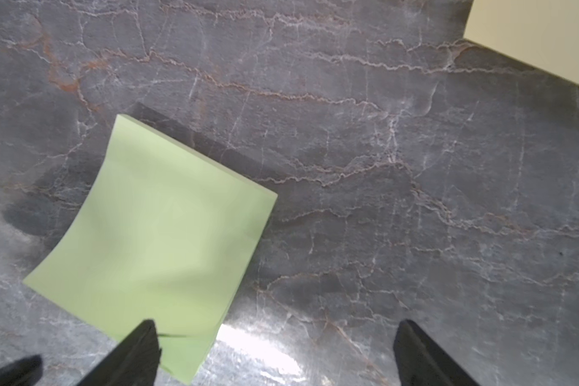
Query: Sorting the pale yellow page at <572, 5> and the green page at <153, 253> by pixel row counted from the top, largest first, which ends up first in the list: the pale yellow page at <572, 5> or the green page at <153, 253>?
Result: The green page
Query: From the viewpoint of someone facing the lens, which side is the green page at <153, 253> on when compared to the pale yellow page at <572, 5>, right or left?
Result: Right
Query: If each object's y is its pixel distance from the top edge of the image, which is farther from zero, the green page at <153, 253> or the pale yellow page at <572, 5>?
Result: The green page
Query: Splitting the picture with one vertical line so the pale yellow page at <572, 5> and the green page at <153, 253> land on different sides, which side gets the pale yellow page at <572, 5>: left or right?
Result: Right
